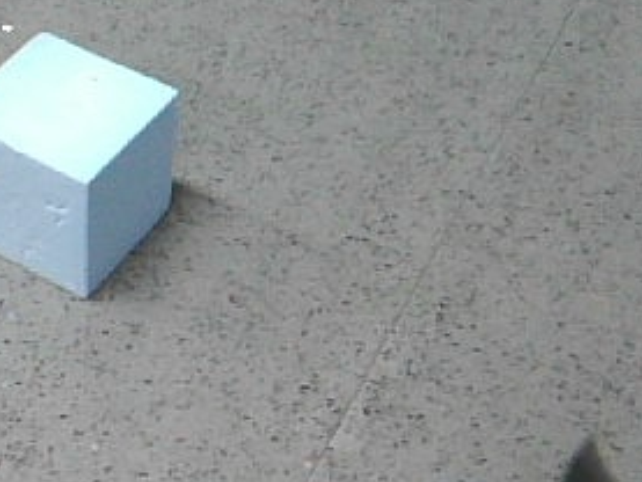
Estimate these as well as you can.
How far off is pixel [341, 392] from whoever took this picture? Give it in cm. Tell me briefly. Along the camera's viewing axis, pixel [341, 392] is 40 cm out.
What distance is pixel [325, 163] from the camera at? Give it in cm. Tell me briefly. The camera's distance to pixel [325, 163] comes out to 48 cm.
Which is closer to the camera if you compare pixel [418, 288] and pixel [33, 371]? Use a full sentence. In this photo, of pixel [418, 288] and pixel [33, 371], the one closer to the camera is pixel [33, 371].
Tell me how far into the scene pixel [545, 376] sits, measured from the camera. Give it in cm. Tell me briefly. Measured from the camera, pixel [545, 376] is 42 cm away.
